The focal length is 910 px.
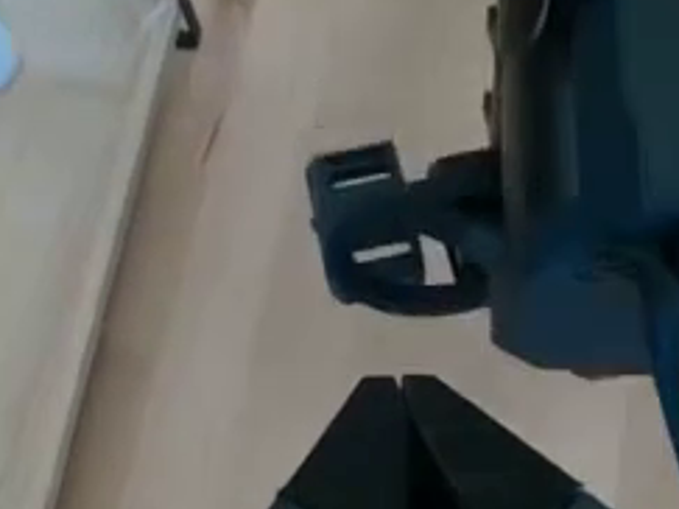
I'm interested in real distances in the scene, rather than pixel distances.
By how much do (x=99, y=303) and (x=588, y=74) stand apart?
31.1 cm

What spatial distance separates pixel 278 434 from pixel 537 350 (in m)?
0.267

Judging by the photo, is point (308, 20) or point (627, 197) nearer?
point (627, 197)

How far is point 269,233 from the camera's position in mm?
486

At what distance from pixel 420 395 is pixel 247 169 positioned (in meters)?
0.407

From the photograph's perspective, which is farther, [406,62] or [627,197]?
[406,62]

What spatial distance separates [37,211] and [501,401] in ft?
0.816

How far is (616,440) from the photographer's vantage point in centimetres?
44.1

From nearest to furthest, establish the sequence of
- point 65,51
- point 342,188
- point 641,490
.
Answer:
1. point 342,188
2. point 641,490
3. point 65,51

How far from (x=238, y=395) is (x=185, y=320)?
0.162ft

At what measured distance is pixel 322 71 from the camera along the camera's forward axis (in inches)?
20.31

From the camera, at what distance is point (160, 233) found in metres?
0.489

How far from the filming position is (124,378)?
1.521 ft

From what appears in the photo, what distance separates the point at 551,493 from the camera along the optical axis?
2.98 inches

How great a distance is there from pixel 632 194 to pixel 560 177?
16 millimetres

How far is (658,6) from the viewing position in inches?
6.95

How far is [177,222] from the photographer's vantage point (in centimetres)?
49.1

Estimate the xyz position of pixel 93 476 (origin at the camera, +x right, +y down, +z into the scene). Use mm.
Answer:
(-123, 111, 448)

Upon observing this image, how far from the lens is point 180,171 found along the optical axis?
501 mm

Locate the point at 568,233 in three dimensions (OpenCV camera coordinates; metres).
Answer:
(0.043, -0.004, 0.173)

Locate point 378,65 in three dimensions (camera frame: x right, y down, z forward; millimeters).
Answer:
(22, -106, 515)

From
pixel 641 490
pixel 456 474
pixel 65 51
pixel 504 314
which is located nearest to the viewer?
pixel 456 474

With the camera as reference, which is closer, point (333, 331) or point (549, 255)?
point (549, 255)
